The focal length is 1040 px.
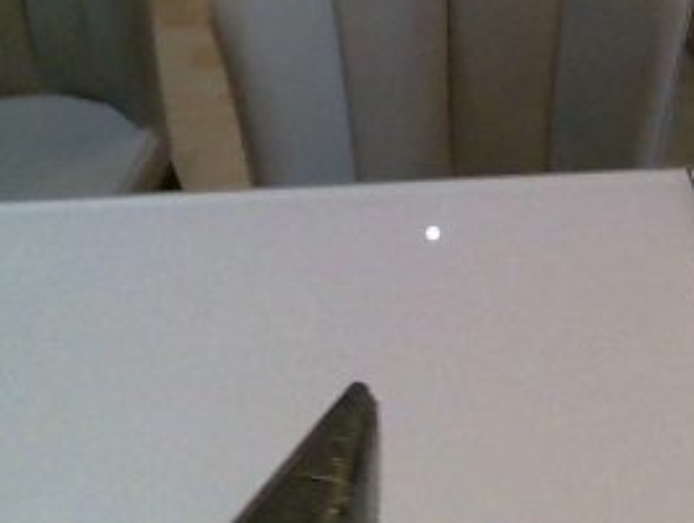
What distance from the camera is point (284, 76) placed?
1.018 metres

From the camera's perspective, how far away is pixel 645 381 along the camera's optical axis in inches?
23.57

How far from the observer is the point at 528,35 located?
41.27 inches

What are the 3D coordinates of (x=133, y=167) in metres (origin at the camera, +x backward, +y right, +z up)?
(-1.433, -0.282, 0.128)

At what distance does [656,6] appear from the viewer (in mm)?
977

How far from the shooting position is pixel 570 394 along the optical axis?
0.596 m

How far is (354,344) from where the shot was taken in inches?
25.50

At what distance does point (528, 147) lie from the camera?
111.8cm

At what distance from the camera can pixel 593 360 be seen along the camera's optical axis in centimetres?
61.7

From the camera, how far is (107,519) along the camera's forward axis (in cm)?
55.7
